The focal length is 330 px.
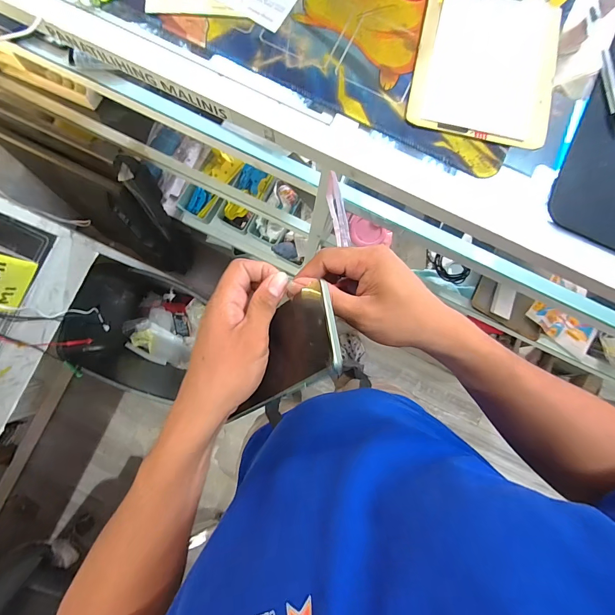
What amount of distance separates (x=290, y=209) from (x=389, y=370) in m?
0.75

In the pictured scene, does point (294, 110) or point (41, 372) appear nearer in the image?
point (294, 110)

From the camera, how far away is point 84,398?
1375 mm

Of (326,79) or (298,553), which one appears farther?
(326,79)

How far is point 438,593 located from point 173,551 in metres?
0.22

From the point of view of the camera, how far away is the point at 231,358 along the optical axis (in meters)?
0.25

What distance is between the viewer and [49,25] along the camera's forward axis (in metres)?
0.32

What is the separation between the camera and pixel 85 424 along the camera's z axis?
1398 millimetres

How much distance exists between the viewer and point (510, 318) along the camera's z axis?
786mm

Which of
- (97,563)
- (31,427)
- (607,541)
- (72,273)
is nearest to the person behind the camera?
(607,541)

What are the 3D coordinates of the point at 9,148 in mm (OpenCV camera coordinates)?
(-714, -383, 756)

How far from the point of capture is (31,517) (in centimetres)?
125.2

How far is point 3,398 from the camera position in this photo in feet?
2.04

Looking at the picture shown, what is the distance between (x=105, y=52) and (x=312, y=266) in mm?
314

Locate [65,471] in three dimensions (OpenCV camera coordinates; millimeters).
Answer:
(-997, 671, 1333)

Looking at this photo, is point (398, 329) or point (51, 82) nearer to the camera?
point (398, 329)

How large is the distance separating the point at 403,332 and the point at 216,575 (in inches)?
8.04

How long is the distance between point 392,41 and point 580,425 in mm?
400

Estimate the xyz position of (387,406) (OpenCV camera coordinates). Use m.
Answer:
(0.084, 0.105, 0.357)

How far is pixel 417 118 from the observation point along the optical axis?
32.7cm

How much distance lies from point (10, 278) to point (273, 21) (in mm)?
550

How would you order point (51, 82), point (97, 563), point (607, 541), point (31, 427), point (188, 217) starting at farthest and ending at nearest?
point (31, 427) > point (188, 217) > point (51, 82) > point (97, 563) > point (607, 541)

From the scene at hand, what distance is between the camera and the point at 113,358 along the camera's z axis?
1.10m
